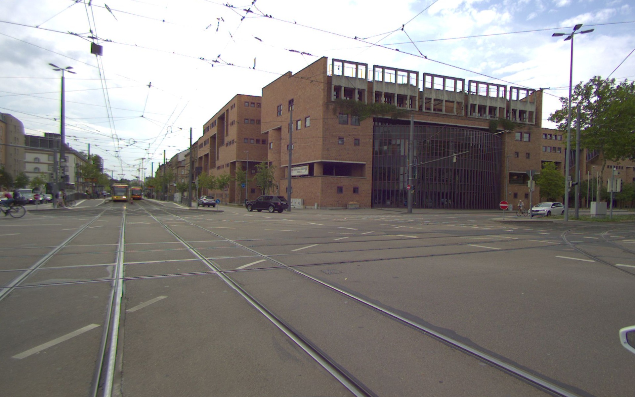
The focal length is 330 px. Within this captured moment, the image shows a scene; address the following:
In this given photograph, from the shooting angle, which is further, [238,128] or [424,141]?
[238,128]

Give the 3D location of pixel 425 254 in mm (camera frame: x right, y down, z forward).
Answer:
(2899, 1414, 8956)

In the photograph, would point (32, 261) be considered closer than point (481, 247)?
Yes

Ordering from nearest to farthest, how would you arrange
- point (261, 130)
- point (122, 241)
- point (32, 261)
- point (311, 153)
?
1. point (32, 261)
2. point (122, 241)
3. point (311, 153)
4. point (261, 130)

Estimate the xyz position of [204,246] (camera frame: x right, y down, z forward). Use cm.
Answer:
(-337, 127, 952)

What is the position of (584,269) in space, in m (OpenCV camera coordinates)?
(5.88, 1.47, 7.23)

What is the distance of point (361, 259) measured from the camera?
804 centimetres

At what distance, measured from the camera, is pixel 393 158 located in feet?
154

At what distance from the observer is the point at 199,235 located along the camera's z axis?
12.1 meters

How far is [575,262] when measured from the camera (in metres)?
8.22

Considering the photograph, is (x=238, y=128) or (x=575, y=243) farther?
(x=238, y=128)

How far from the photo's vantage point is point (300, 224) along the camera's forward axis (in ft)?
56.7

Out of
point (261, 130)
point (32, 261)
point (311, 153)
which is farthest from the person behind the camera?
point (261, 130)

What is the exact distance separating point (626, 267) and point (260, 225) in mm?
13503

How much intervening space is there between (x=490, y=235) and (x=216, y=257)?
453 inches

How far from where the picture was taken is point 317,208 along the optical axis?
137ft

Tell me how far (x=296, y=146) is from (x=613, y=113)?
36848 mm

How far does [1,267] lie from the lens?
6.51 m

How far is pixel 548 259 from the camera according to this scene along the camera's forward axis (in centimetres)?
844

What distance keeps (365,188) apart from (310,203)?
823 cm

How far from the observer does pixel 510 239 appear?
12.6m

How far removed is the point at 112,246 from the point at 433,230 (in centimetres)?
1284

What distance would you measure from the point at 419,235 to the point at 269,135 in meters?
48.1
